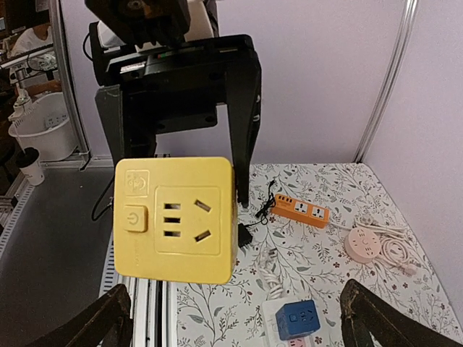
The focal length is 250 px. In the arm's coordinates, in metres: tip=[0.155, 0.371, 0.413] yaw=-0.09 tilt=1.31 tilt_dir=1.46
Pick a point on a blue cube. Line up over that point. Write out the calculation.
Blue cube: at (298, 321)
Where the gripper would land: below the picture
Offset right in the picture ≈ 0.136 m
Offset up in the picture ≈ 0.076 m
Picture right, in the arm's axes = (cos(yaw), sin(yaw)) = (cos(-0.09), sin(-0.09)) = (0.996, -0.090)
Picture up, in the arm's axes = (-sin(yaw), cos(yaw)) = (0.090, 0.996)
Move = offset right · picture right + offset up · picture up = 0.136 · (0.996, -0.090) + 0.076 · (0.090, 0.996) = (0.142, 0.063) m
Target = tip + move = (0.155, 0.371) + (0.142, 0.063) = (0.297, 0.434) m
Length of the move = √(0.142² + 0.063²) = 0.155 m
Already lined up (within 0.02 m)? 0.155 ≥ 0.02, so no
